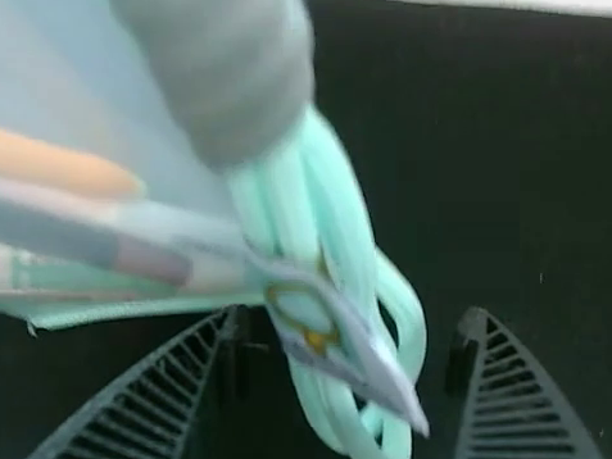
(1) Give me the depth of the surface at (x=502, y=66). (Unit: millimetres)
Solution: 280 millimetres.
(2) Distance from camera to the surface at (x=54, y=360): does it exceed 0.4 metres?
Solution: No.
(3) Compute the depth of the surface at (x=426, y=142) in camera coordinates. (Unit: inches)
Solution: 10.3 inches.
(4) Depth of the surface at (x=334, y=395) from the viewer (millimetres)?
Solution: 135 millimetres.
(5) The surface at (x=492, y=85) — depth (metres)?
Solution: 0.275 metres.
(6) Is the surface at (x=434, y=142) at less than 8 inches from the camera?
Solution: No.
